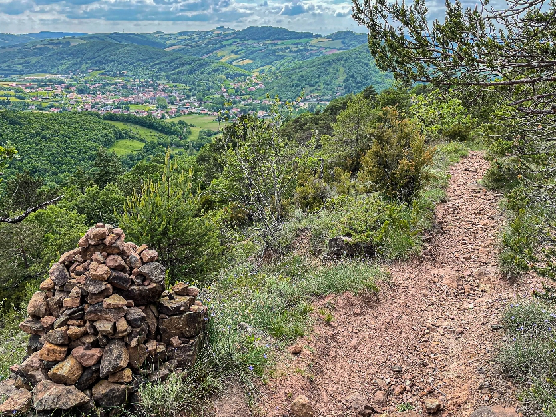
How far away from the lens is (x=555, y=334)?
13.1 ft

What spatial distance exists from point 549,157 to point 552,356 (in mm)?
3159

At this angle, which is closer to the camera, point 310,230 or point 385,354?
point 385,354

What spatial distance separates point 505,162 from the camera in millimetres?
10214

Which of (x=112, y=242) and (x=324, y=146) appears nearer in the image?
(x=112, y=242)

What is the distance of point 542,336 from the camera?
4078 millimetres

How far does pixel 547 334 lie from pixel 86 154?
79.4m

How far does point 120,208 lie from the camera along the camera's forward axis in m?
26.9

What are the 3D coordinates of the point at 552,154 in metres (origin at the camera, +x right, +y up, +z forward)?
(4.53, 0.88, 5.32)

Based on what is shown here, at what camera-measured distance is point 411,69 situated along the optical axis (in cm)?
435

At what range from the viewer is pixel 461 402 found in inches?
151

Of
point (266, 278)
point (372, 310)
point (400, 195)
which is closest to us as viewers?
point (372, 310)

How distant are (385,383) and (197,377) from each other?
240 centimetres

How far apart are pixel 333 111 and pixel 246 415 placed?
147 ft

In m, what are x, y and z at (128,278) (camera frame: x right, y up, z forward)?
(-1.55, -0.72, 3.47)

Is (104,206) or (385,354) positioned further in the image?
(104,206)

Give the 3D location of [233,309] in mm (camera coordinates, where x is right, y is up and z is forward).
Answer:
(-672, -1531, 5027)

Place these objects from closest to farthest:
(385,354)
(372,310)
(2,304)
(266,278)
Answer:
1. (385,354)
2. (372,310)
3. (266,278)
4. (2,304)

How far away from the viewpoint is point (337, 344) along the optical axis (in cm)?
483

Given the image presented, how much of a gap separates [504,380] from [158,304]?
415 centimetres

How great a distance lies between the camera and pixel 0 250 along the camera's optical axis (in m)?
19.1

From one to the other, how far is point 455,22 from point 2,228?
24145 mm

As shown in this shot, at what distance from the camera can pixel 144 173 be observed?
119 ft
